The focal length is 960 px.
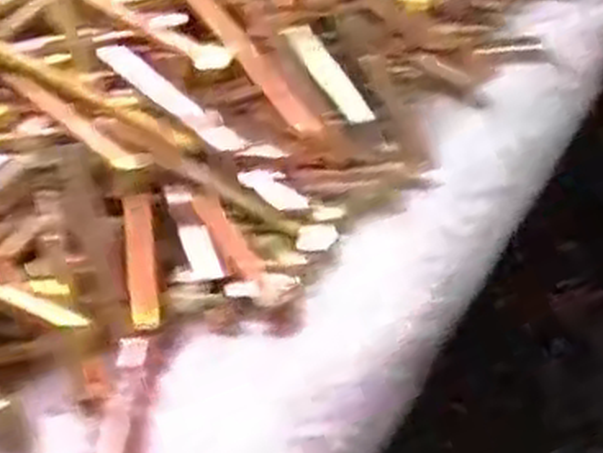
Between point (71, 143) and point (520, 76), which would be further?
point (520, 76)

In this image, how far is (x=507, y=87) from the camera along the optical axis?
1.641 feet

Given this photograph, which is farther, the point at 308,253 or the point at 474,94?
the point at 474,94

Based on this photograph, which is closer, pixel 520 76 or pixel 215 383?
pixel 215 383

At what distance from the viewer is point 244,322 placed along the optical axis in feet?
1.287

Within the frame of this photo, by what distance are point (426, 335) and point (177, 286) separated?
10.7 centimetres

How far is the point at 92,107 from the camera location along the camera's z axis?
410 millimetres

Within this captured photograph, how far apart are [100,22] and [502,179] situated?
0.677ft

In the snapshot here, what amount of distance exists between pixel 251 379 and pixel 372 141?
13.2cm

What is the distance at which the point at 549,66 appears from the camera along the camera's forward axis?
508 millimetres

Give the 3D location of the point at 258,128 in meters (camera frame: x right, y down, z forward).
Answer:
(-0.020, -0.046, 0.451)

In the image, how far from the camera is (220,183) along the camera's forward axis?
1.361 feet

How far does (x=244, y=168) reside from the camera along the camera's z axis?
420 mm

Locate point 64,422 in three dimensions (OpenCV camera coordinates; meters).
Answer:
(-0.090, 0.074, 0.362)

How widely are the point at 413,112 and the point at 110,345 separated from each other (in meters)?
0.192

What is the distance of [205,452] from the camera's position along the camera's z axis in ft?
1.172

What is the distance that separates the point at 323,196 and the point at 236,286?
0.062 meters

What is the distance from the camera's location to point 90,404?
0.366 m

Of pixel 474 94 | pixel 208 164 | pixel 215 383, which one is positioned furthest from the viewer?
pixel 474 94

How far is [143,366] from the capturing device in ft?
1.233

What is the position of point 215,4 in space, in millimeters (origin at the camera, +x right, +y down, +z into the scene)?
(-40, -103, 450)

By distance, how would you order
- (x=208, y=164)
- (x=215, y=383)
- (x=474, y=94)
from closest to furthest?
(x=215, y=383) < (x=208, y=164) < (x=474, y=94)

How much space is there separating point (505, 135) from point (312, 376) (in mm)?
178
